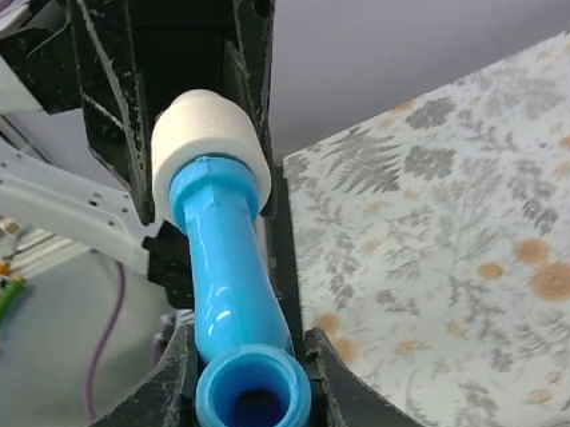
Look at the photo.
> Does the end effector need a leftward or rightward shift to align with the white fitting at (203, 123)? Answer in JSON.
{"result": "left"}
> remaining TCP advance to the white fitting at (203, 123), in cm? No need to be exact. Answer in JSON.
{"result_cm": 6}
